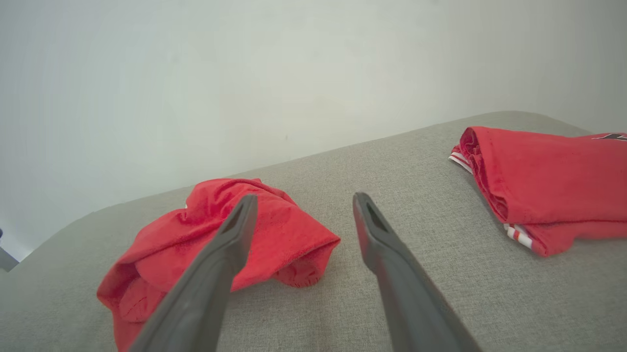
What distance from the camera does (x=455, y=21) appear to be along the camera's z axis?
0.473 meters

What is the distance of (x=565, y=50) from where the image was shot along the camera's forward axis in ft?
1.594

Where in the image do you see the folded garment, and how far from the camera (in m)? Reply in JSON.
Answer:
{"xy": [548, 181], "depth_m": 0.204}

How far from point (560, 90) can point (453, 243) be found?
2.033ft

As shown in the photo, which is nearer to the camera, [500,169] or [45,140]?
[500,169]

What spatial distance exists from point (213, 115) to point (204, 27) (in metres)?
0.184

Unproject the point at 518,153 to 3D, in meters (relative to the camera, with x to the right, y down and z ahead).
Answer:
(0.201, -0.040, 0.230)

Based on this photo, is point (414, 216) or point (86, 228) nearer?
point (414, 216)

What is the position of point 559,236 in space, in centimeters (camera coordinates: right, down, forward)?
(18.9, 3.3, 17.6)

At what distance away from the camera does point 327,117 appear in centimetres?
58.3

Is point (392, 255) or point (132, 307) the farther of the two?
point (132, 307)

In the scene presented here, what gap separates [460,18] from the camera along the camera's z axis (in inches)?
18.49

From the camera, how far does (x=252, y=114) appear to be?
0.585m

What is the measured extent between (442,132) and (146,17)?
640 millimetres

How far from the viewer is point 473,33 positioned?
1.583ft

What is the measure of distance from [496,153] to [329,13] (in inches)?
17.05

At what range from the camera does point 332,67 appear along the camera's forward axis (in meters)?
0.527

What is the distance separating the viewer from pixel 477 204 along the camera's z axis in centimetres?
23.7
